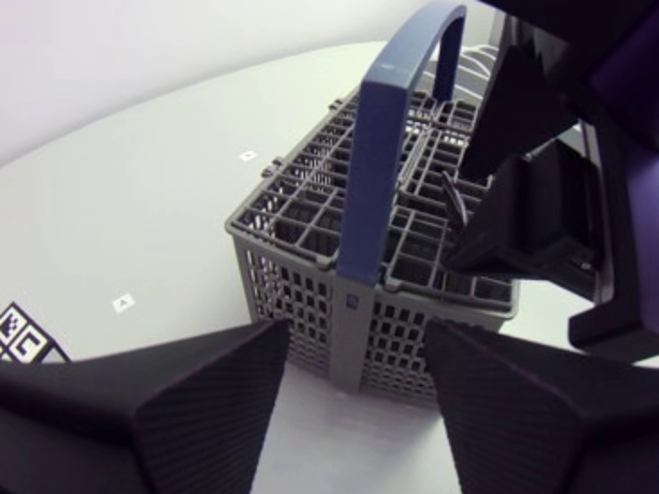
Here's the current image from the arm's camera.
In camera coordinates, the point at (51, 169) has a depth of 44.5 cm.
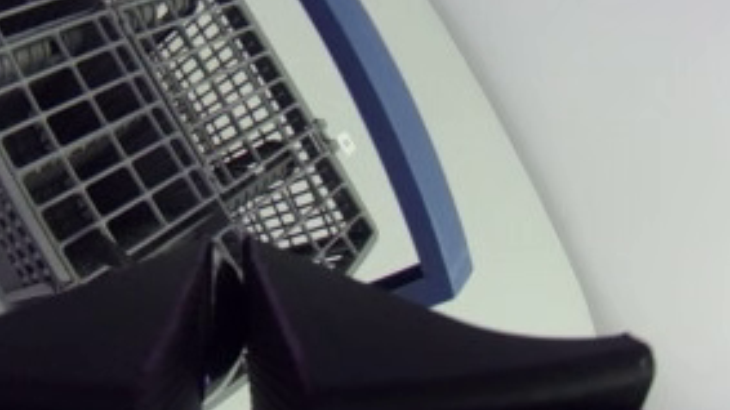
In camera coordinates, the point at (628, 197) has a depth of 69.1 cm.
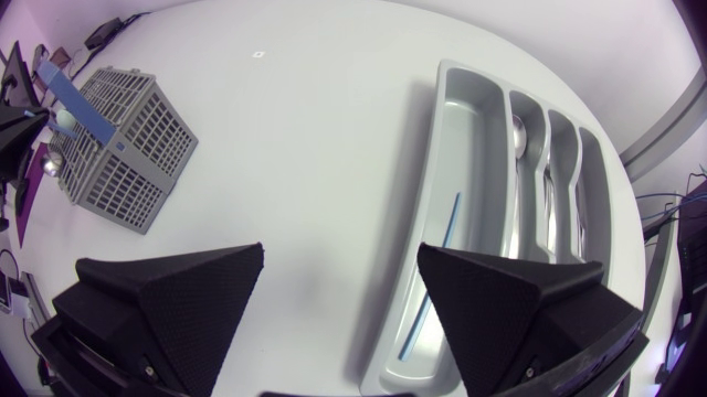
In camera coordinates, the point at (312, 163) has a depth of 26.6 cm.
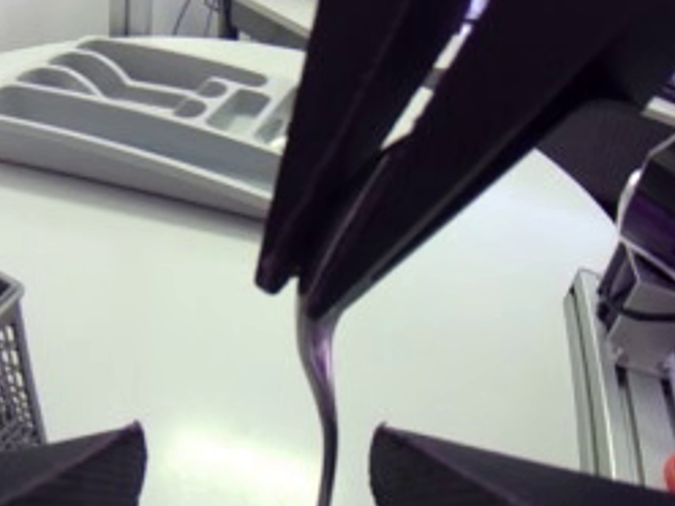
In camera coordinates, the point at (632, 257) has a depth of 41.4 cm.
